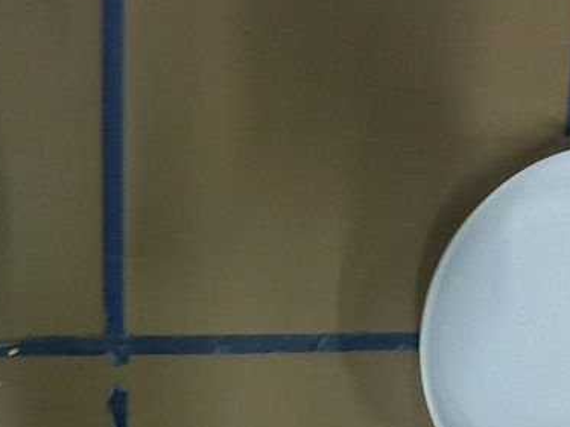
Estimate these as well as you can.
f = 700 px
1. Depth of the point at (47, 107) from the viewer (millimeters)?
317 millimeters
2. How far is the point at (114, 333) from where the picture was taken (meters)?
0.335 meters
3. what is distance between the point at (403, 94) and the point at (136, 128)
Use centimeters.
13.7 centimeters
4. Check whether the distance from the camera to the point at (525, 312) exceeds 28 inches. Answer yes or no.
No
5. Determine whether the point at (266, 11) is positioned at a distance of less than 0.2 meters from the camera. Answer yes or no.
No
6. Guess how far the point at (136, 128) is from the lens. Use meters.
0.330 meters
